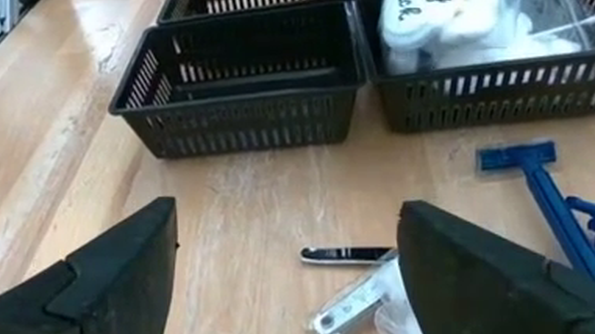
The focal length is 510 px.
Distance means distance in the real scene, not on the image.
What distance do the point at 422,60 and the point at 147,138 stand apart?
17.5 centimetres

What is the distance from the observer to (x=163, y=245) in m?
0.088

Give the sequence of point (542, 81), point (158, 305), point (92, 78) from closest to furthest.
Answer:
1. point (158, 305)
2. point (542, 81)
3. point (92, 78)

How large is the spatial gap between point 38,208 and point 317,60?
22.9 centimetres

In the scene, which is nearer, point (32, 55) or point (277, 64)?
point (277, 64)

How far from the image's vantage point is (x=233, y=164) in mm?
327

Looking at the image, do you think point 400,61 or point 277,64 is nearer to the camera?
point 400,61

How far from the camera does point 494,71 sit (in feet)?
0.931

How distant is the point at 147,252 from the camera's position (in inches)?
3.12

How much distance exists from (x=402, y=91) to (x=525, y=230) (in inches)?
3.79

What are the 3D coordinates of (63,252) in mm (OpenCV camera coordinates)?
(-140, 51, 289)

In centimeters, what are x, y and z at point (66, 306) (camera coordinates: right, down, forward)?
(-2.8, 1.7, 5.9)

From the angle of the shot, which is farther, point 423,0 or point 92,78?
point 92,78

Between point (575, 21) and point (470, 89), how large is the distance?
93mm

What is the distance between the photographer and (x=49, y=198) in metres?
0.324

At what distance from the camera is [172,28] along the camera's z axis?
37.1cm

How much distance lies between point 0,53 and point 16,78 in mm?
73

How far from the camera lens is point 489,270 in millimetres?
77

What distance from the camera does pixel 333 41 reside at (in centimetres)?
37.9

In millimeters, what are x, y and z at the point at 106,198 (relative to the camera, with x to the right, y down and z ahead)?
(-125, 21, 318)

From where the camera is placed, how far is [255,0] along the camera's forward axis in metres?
0.463

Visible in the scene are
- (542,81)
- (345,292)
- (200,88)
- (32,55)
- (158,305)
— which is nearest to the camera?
(158,305)

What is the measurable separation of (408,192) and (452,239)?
0.687 ft
